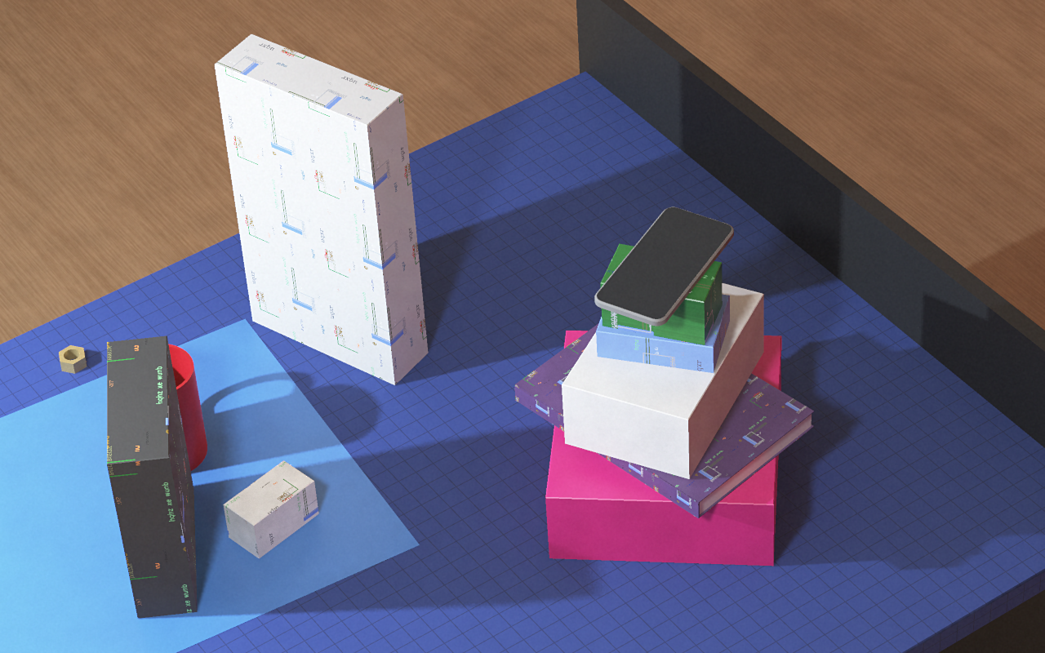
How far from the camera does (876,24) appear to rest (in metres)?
4.49

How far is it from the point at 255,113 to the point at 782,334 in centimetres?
58.7

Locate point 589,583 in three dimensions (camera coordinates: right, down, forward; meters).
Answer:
(0.062, 0.241, 2.841)

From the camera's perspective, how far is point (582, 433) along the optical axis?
9.225ft

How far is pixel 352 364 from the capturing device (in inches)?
121.16

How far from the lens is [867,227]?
304.8 cm

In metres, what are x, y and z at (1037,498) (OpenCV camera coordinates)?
(0.492, 0.164, 2.893)

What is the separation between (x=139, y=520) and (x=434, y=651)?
0.30 m

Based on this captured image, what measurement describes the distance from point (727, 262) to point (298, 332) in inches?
17.91

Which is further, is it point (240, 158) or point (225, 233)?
point (225, 233)

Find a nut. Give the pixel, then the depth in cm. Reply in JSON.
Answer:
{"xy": [74, 355], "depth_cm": 310.6}

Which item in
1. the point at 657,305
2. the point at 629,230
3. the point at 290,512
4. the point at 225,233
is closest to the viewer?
the point at 657,305

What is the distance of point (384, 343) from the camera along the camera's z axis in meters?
3.02

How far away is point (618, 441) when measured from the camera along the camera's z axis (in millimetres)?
2797

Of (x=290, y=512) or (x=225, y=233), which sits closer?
(x=290, y=512)

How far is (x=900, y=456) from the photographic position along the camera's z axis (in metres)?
2.94

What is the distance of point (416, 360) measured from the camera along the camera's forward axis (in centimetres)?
307.4

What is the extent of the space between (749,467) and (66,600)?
656 mm
